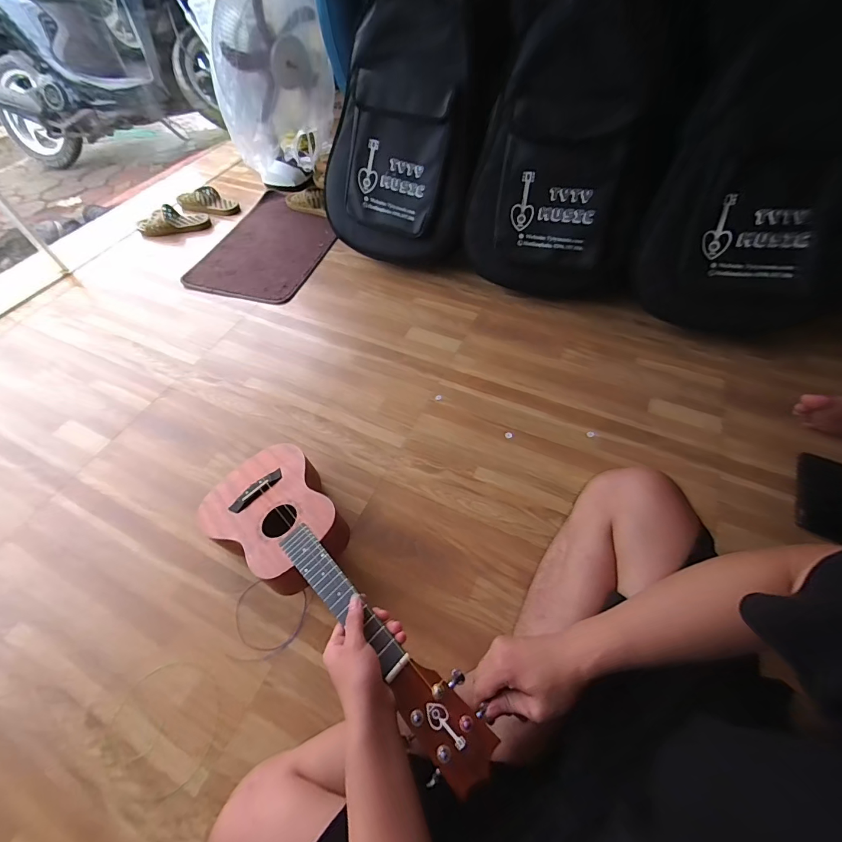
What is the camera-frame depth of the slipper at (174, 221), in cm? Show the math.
Opposite edges: (136, 227), (209, 216)
Physical size parallel to the image plane ≈ 25.7 cm
Apparent size = √((209 − 136)² + (227 − 216)²) = 74 px
Focal length ≈ 390 px
Depth = focal length × physical size ÷ apparent size = 390 × 25.7 ÷ 74 = 135.4 cm
